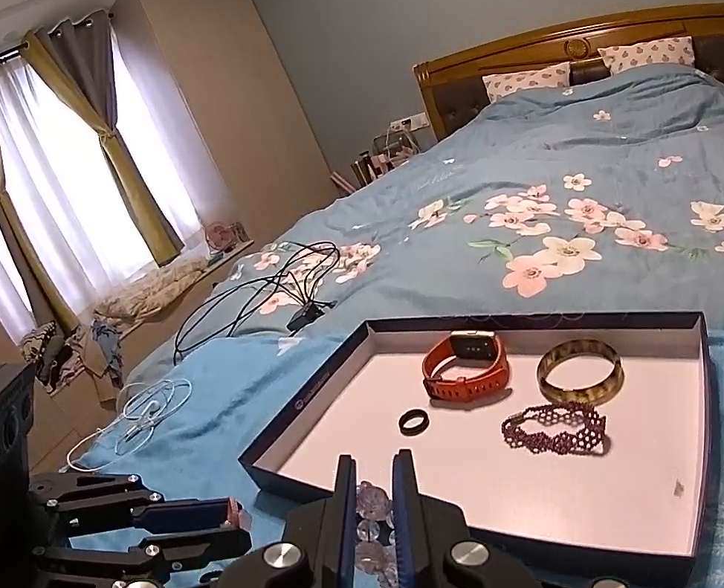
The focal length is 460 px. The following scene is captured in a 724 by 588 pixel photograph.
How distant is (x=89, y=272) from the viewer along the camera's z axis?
7.387ft

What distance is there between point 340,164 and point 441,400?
290.7 centimetres

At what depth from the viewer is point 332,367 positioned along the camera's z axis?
0.40 m

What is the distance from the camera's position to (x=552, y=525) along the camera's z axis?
20.1cm

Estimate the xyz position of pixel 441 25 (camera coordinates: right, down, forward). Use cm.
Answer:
(41.3, -146.3, 213.4)

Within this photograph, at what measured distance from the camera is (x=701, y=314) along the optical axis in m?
0.25

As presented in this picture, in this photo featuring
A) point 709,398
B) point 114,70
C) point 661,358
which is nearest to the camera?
point 709,398

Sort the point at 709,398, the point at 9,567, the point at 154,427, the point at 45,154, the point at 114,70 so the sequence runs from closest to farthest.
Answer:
the point at 9,567 → the point at 709,398 → the point at 154,427 → the point at 45,154 → the point at 114,70

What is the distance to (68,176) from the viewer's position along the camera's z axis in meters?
2.17

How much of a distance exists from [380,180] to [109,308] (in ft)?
5.08

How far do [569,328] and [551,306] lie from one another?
20.1 centimetres

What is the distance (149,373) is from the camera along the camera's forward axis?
3.406ft

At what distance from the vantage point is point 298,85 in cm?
288.3

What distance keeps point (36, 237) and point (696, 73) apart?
3175 millimetres

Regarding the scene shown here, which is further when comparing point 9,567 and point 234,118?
point 234,118

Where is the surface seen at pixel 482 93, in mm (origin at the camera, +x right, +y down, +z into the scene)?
(593, -1027, 2094)

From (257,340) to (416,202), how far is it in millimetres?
684

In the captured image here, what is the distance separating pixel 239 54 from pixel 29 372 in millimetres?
2967

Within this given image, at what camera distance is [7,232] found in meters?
1.85

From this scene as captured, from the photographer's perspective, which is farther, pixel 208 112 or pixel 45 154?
pixel 208 112

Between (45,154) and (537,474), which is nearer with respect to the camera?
(537,474)

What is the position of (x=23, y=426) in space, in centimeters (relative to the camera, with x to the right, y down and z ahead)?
(-17.5, 6.0, 18.0)

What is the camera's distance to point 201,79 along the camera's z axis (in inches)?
95.17
